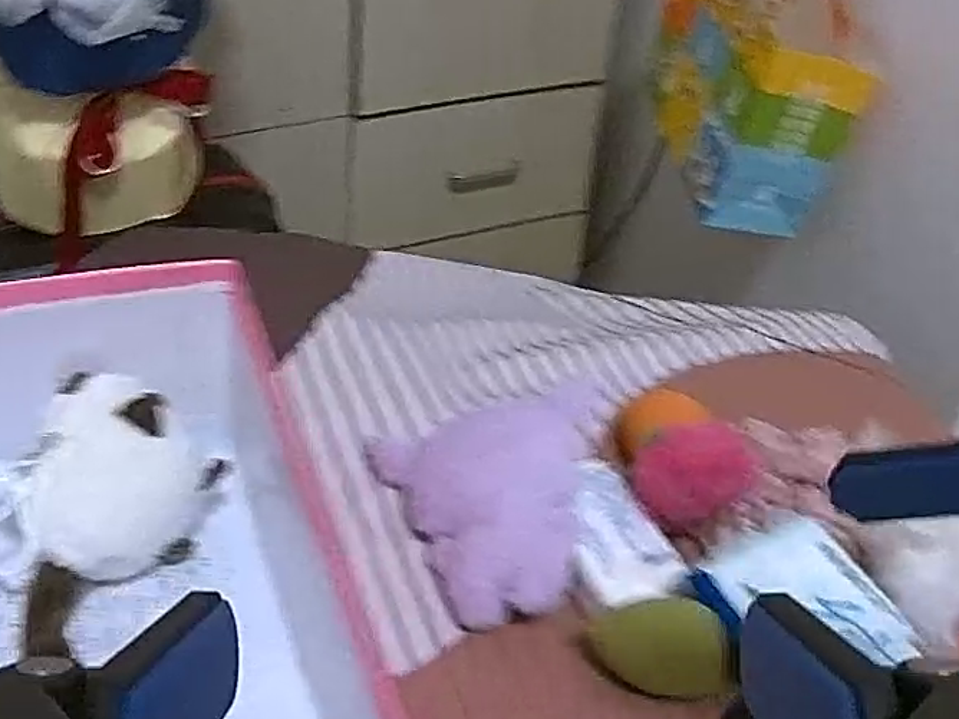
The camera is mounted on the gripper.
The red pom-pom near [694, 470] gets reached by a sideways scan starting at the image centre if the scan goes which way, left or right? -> Right.
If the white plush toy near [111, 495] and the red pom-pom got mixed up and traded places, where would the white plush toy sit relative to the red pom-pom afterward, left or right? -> Right.
